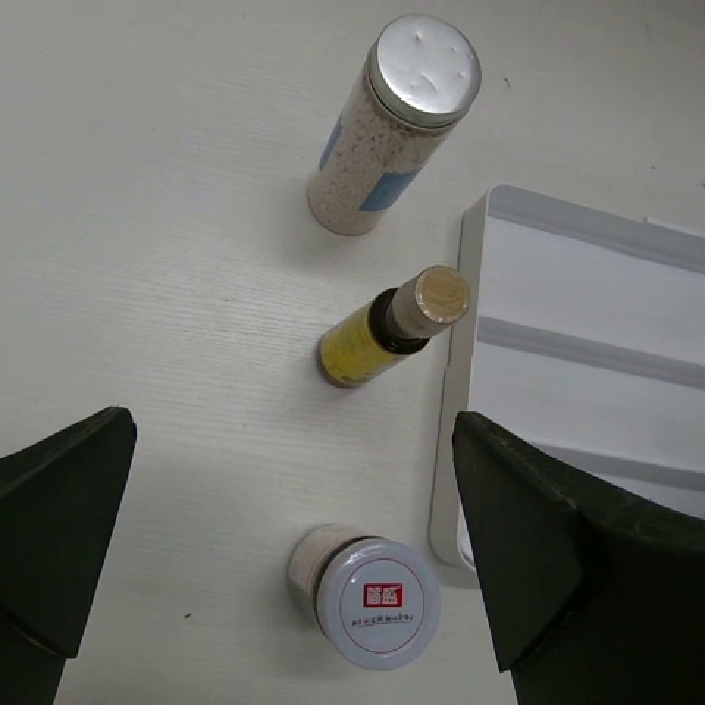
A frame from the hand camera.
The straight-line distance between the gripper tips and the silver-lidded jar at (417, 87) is 20.6 cm.
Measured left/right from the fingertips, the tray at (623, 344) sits 25.0 cm to the right.
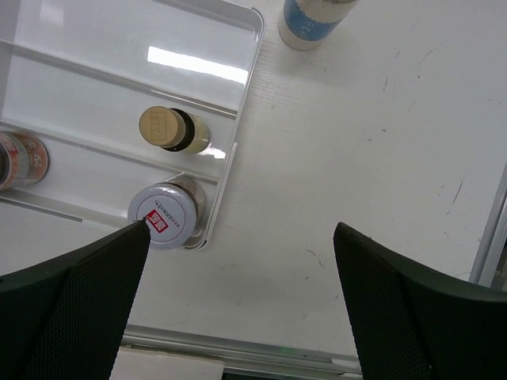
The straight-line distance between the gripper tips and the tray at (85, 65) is 31.4 cm.
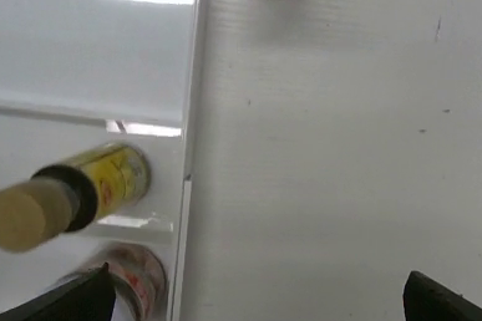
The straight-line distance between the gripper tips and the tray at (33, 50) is 27.7 cm.
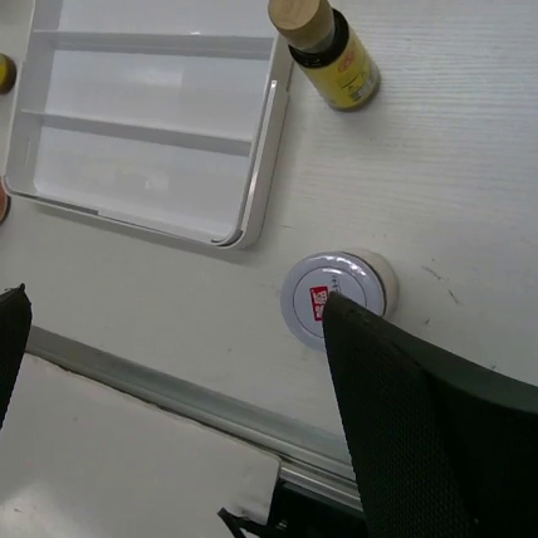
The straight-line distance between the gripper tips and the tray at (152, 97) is 35.1 cm.
